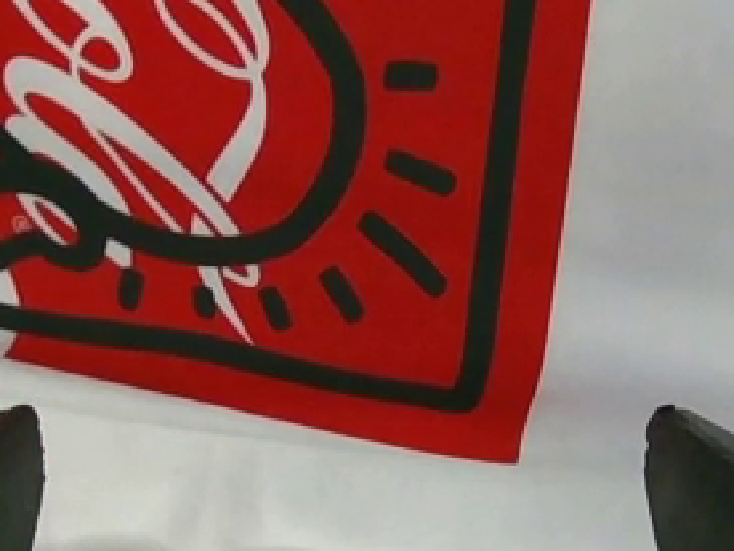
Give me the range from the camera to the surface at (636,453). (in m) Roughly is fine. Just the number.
0.24
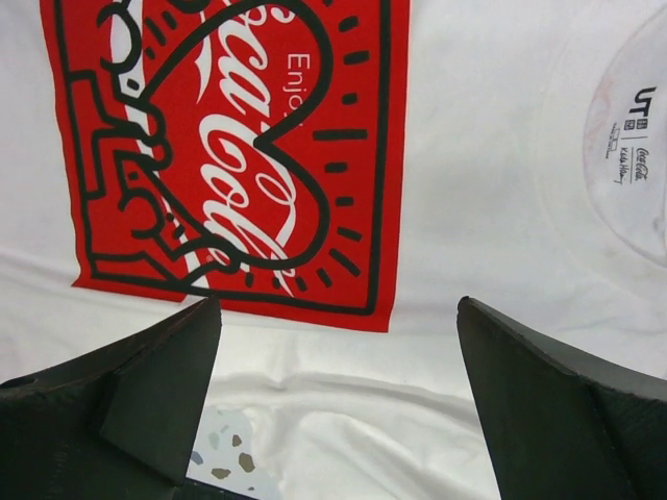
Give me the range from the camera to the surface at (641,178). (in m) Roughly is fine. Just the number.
0.21
